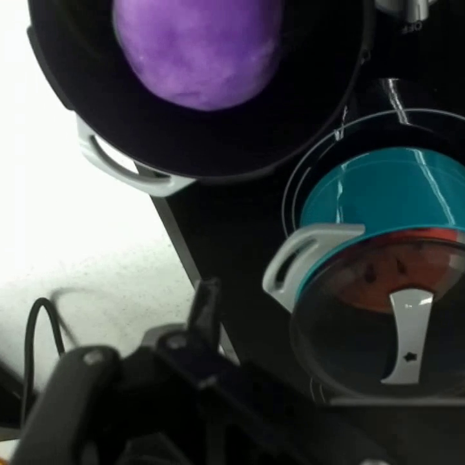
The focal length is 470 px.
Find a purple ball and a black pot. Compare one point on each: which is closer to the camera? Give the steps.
Purple ball: pixel (199, 44), depth ≈ 17.9 cm
Black pot: pixel (225, 146), depth ≈ 21.5 cm
Depths: 17.9 < 21.5
Closer: purple ball
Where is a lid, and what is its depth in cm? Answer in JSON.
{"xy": [385, 344], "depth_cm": 23.1}
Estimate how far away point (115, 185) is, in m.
0.308
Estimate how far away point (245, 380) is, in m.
0.093
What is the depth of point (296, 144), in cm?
19.0
